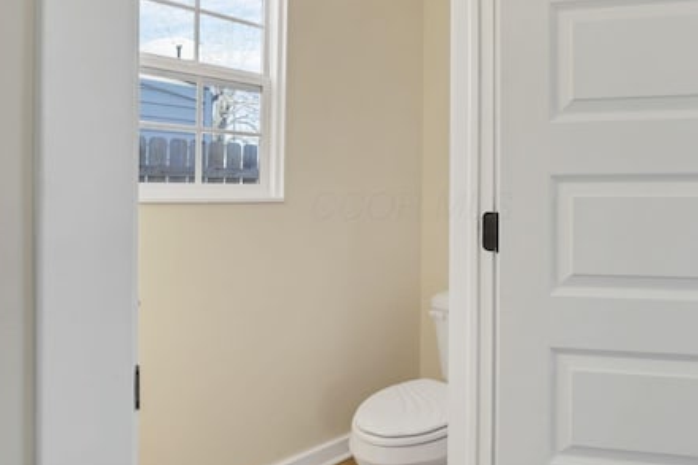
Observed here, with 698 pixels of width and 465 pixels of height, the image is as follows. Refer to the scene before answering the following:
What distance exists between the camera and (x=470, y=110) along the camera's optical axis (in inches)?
50.2

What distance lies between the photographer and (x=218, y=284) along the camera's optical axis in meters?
2.06

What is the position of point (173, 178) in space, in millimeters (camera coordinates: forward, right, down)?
(1999, -622, -198)

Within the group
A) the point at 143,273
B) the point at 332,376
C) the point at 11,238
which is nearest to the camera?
the point at 11,238

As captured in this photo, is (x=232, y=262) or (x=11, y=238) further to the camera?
(x=232, y=262)

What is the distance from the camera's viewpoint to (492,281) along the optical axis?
4.16 feet

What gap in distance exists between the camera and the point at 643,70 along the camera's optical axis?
41.3 inches

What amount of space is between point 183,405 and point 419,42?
1967 millimetres

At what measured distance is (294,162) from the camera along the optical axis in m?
2.24

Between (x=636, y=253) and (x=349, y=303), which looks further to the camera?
(x=349, y=303)

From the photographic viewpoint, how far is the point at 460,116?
1293 mm

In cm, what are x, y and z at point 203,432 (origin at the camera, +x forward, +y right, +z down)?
(206, -52, 72)

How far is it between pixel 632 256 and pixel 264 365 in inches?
60.5

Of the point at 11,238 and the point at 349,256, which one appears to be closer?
the point at 11,238

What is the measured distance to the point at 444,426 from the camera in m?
1.85

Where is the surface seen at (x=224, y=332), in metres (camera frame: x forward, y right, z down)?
(2.09, -0.46, 0.37)

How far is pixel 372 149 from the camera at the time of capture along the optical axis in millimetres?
2510

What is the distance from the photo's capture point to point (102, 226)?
2.08 feet

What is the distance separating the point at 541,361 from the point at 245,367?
51.6 inches

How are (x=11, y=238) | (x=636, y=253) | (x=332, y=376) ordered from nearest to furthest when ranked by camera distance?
1. (x=11, y=238)
2. (x=636, y=253)
3. (x=332, y=376)

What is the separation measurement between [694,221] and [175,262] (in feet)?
5.28

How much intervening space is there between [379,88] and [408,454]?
160cm

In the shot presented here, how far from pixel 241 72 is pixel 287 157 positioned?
0.38 meters
